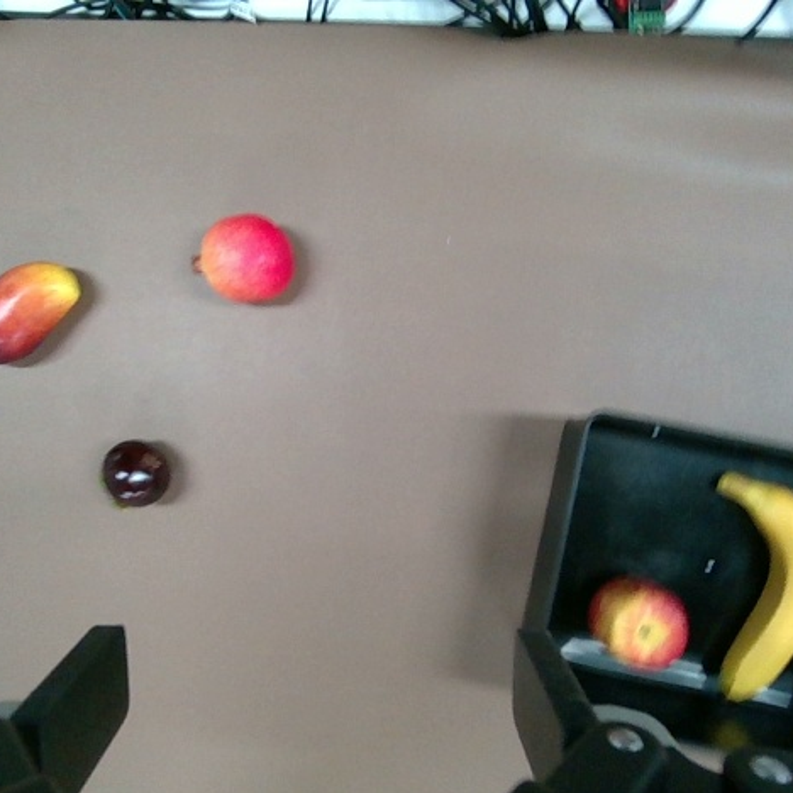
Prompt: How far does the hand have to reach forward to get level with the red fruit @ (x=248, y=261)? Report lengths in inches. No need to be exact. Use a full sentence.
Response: Along where the gripper points, the separation between its tips and the red fruit @ (x=248, y=261) is 15 inches.

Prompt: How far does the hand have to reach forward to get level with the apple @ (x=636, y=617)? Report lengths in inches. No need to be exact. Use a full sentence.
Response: Along where the gripper points, the separation between its tips and the apple @ (x=636, y=617) is 14 inches.

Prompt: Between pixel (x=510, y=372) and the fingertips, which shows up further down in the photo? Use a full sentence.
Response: In the photo, the fingertips appear further down.

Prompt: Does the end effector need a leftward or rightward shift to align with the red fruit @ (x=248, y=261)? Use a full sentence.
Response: Relative to the gripper, the red fruit @ (x=248, y=261) is on the left.

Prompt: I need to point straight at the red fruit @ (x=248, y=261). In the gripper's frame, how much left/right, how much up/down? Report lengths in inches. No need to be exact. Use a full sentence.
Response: In the gripper's frame, pointing the fingers straight at the red fruit @ (x=248, y=261) calls for a shift of 3 inches left and 6 inches up.

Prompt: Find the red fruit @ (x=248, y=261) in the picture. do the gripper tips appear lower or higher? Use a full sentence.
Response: The gripper tips are lower in the picture.

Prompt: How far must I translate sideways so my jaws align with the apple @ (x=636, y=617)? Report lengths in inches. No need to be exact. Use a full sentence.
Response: Lining my fingers up with the apple @ (x=636, y=617) takes a sideways move of 9 inches right.

